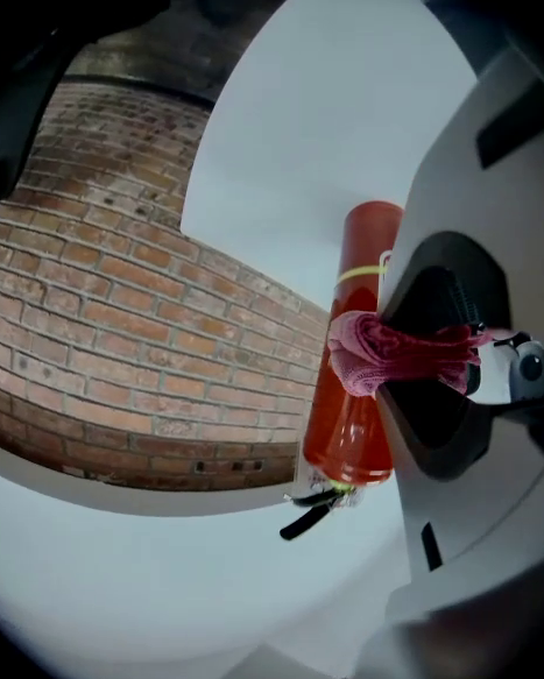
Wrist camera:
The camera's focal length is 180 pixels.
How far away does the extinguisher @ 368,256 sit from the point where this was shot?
~202 mm.

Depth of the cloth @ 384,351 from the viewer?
~80 mm.

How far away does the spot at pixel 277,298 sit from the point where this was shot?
~586 mm.

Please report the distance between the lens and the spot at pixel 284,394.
~590 mm.

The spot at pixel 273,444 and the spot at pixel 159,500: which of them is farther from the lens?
The spot at pixel 273,444.

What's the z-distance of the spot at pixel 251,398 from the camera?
~529 mm.

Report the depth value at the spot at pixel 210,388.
~470 mm.

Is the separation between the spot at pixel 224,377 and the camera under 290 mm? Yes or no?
No.

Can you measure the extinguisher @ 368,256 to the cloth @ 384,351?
~181 mm.

